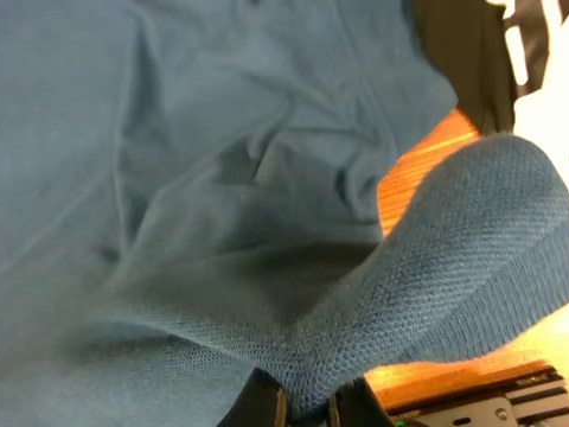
Please report the distance between the lens and the point at <308, 357>. (in cm) Leave out the unit. 7.6
From where this photo was taken, how far away is the point at <40, 134> in cm? Leave out the unit. 41.0
quick q: the point at <353, 154> under 14 centimetres from the cam? (yes/no) no
camera to the point at <473, 89> distance pls
(in cm) Leave out the unit. 31.0
Answer this for the image: the point at <49, 229> closer to the camera than the point at <389, 180>? (yes/no) no
